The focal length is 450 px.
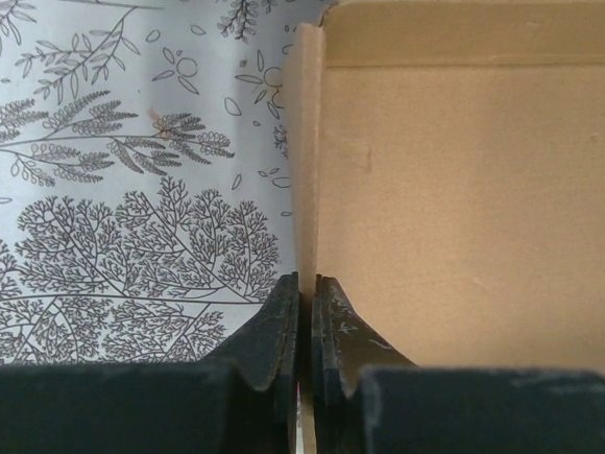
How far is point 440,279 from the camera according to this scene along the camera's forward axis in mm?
209

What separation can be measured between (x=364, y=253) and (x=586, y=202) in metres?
0.118

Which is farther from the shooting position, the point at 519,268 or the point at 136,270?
the point at 519,268

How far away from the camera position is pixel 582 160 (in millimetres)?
212

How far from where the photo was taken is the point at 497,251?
21.3 centimetres

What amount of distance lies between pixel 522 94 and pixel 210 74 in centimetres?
14.0

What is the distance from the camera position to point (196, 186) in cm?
19.2

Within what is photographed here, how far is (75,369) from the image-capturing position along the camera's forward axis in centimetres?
3.4

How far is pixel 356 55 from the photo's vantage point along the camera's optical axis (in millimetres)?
179

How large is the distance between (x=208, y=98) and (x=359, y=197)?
7.7cm

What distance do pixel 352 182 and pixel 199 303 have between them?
3.33 inches

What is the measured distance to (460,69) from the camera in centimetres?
19.6

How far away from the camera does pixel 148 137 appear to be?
0.188 m

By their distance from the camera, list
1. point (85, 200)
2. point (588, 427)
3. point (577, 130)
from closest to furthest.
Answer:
1. point (588, 427)
2. point (85, 200)
3. point (577, 130)

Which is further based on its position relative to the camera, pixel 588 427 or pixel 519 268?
pixel 519 268

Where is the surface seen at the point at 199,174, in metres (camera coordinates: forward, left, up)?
(0.192, 0.043, 0.022)

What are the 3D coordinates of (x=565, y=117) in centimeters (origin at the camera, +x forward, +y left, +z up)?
(20.7, -12.5, 5.2)

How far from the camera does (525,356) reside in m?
0.222

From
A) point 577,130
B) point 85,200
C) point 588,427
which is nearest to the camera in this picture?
point 588,427

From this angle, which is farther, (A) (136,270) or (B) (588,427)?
(A) (136,270)

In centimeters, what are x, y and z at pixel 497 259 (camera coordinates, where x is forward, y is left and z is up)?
(21.3, -9.4, -1.6)

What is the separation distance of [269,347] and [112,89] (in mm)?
145

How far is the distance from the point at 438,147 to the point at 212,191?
102 mm
